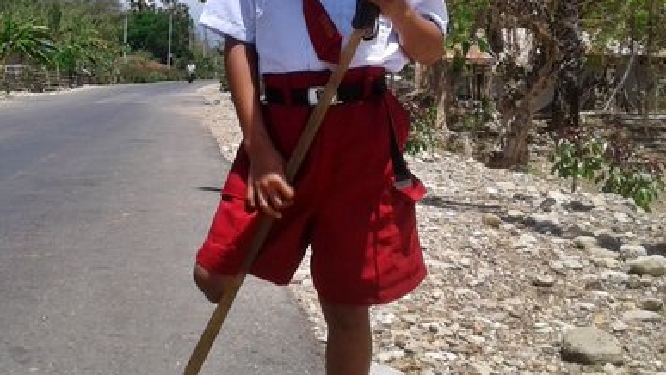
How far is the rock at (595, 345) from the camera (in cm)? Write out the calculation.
Opposite edges: (559, 348), (622, 349)
True span ≈ 24.1 cm
Apparent span = √((622 − 559)² + (349 − 348)²) = 63 px
Focal length ≈ 1120 px
Depth = focal length × true span ÷ apparent span = 1120 × 24.1 ÷ 63 = 428.4 cm
